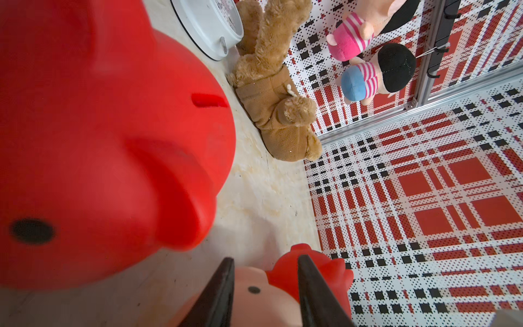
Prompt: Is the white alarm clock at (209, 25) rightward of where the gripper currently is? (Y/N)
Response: N

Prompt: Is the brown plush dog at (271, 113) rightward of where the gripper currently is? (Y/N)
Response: Y

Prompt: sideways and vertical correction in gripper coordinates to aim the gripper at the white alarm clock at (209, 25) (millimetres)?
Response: left 78; up 133

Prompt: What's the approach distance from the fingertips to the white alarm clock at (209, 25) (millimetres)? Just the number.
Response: 255

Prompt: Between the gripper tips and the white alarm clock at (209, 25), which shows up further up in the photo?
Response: the white alarm clock at (209, 25)

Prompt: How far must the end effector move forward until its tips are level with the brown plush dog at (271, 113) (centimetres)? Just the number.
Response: 27.8

